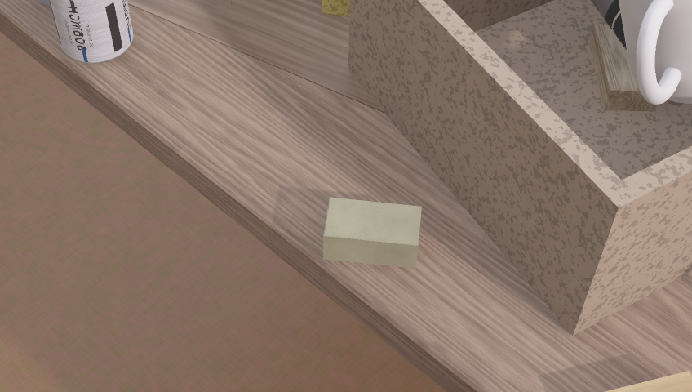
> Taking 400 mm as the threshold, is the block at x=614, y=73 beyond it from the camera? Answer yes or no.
Yes
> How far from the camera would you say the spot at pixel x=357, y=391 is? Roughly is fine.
Approx. 1245 mm
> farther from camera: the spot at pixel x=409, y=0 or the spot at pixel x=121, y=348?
The spot at pixel x=121, y=348
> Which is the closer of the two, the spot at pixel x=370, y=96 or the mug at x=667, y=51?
The mug at x=667, y=51
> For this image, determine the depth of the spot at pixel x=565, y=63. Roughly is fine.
Approx. 743 mm
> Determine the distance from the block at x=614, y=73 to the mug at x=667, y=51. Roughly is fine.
Approx. 135 mm
